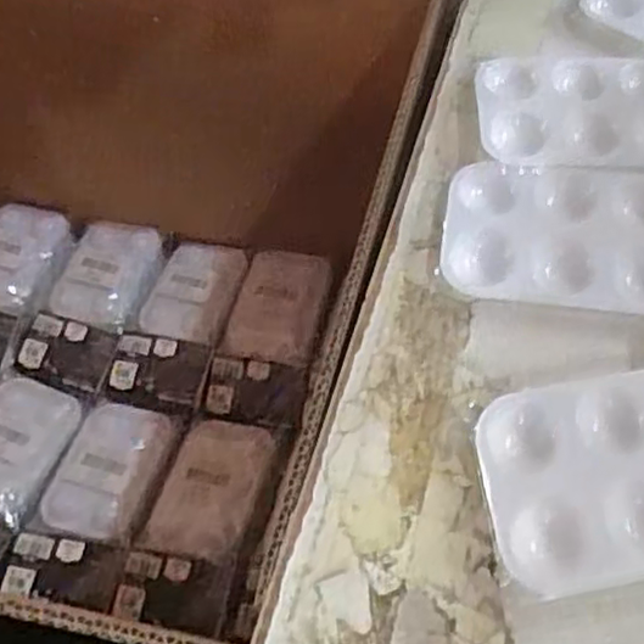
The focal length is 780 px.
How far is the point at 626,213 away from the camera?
15.19 inches

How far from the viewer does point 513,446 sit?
343 millimetres

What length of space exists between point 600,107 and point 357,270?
167 millimetres

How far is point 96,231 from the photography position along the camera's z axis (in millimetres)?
912

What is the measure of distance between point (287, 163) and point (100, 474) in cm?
36.0

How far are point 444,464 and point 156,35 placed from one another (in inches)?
21.25

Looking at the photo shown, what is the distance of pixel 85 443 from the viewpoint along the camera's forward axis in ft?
2.652

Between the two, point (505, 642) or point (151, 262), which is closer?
point (505, 642)

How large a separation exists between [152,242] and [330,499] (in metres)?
0.595

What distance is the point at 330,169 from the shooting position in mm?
842

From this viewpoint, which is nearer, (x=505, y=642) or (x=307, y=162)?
(x=505, y=642)

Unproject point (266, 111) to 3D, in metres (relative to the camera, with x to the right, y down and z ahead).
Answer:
(-0.057, -0.216, 0.797)

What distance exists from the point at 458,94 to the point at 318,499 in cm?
24.5

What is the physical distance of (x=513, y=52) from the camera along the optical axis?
445 millimetres

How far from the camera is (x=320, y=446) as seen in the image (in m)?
0.368

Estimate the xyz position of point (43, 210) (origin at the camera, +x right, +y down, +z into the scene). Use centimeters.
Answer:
(-31.7, -13.2, 94.6)

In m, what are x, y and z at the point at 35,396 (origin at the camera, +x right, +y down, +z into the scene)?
(-0.282, 0.070, 0.849)

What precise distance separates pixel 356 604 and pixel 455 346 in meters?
0.122

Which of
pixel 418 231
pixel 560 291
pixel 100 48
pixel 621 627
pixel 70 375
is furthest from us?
pixel 70 375

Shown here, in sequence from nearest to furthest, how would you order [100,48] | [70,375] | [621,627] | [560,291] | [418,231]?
[621,627], [560,291], [418,231], [100,48], [70,375]

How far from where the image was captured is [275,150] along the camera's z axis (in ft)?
2.771

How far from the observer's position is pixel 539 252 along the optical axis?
1.267ft

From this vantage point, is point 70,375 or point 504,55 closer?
point 504,55
